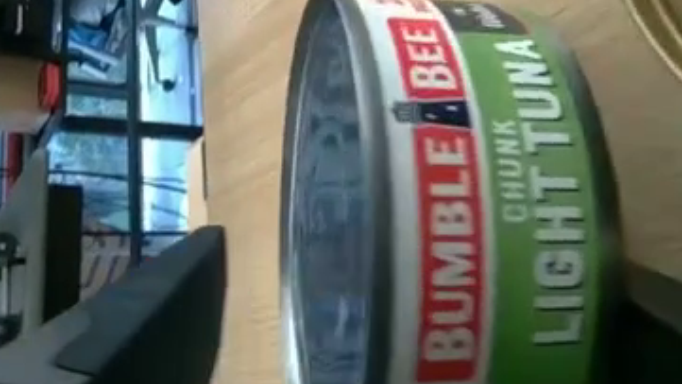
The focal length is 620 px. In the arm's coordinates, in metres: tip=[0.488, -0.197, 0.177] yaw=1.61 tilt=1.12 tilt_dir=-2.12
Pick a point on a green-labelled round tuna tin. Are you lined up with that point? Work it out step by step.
Green-labelled round tuna tin: at (465, 239)
Spot straight below the gripper: (382, 248)
Gap right in the image ≈ 0.037 m
Gap up in the image ≈ 0.002 m
Image right, in the arm's axes = (cos(yaw), sin(yaw)) = (cos(1.61), sin(1.61)) = (-0.039, 0.999)
Image up, in the arm's axes = (-sin(yaw), cos(yaw)) = (-0.999, -0.039)
Move = gap right * image right + gap up * image up = 0.037 * (-0.039, 0.999) + 0.002 * (-0.999, -0.039) = (-0.003, 0.037) m
Goal = tip + move = (0.488, -0.197) + (-0.003, 0.037) = (0.485, -0.160) m
Distance to move = sqrt((-0.003)^2 + 0.037^2) = 0.037 m
Lined up (within 0.02 m)? 0.037 >= 0.02, so no
